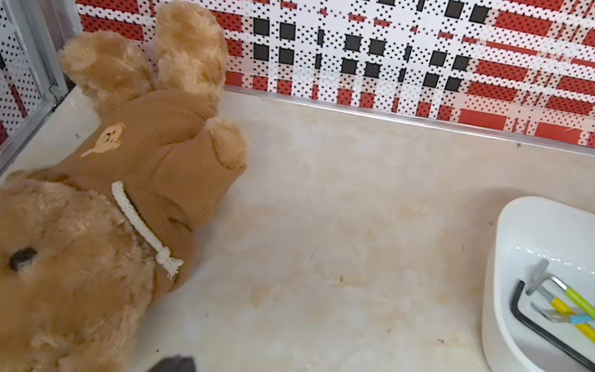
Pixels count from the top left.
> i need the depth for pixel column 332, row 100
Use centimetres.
59.6 centimeters
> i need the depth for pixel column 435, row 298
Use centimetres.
39.7 centimeters
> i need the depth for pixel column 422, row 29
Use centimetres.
49.0 centimeters
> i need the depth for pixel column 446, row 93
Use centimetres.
55.6 centimeters
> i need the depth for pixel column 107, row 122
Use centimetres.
39.2 centimeters
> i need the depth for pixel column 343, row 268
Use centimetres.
41.4 centimeters
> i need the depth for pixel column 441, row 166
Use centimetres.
50.0 centimeters
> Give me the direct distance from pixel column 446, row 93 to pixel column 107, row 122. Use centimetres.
39.5 centimeters
